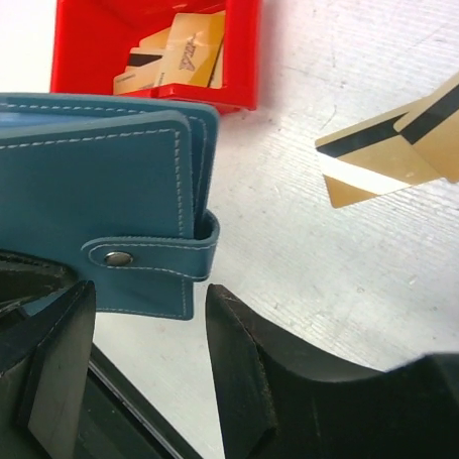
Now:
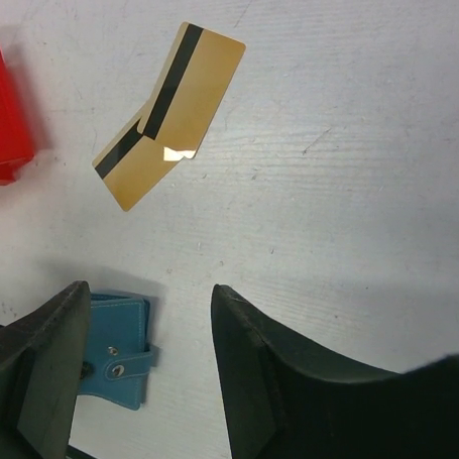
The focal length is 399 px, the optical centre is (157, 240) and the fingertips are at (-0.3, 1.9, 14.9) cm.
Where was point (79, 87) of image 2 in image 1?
[336, 52]
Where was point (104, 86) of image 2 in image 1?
[371, 62]
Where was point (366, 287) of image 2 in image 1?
out of view
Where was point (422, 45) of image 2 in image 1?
out of view
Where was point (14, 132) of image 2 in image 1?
[248, 77]
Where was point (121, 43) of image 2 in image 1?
[419, 20]
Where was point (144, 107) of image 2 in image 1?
[415, 102]
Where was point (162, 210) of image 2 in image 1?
[384, 223]
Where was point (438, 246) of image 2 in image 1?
out of view
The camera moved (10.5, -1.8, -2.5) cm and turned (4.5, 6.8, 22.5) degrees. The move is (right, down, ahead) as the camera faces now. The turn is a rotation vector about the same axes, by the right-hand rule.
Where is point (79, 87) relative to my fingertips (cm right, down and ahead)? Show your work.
Same point in image 1: (336, 52)
Lens distortion: small
With the camera's turn undone = (336, 52) rotated by (-4.5, -6.8, -22.5) degrees = (205, 53)
Disparity in x = 205 - 79 = 126 px
Pixels from centre = 205 - 157 = 48 px
Depth = (focal length * move right - pixels from centre * move ahead) / disparity = (399 * 10.5 - 48 * (-2.5)) / 126 = (4189.5 - (-120)) / 126 = 4309.5 / 126 = 34.2 cm
Right of the camera: about -6.8 cm
Down from the camera: about -13.3 cm
From the fingertips = (right, down, depth) - fingertips = (-6.8, -13.3, 34.2) - (-0.3, 1.9, 14.9) = (-6.5, -15.2, 19.3) cm
Between the fingers? no
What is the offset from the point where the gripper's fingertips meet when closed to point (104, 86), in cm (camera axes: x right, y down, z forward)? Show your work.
Same point in image 1: (371, 62)
Lens distortion: small
With the camera's turn undone = (371, 62) rotated by (-4.5, -6.8, -22.5) degrees = (238, 51)
Disparity in x = 238 - 104 = 134 px
Pixels from centre = 238 - 157 = 81 px
Depth = (focal length * move right - pixels from centre * move ahead) / disparity = (399 * 10.5 - 81 * (-2.5)) / 134 = (4189.5 - (-202.5)) / 134 = 4392 / 134 = 32.8 cm
Right of the camera = (x - centre x) * depth / focal length = (104 - 157) * 32.8 / 399 = -4.4 cm
Down from the camera = (y - centre y) * depth / focal length = (86 - 240) * 32.8 / 399 = -12.7 cm
From the fingertips = (right, down, depth) - fingertips = (-4.4, -12.7, 32.8) - (-0.3, 1.9, 14.9) = (-4.1, -14.6, 17.9) cm
Between the fingers? no
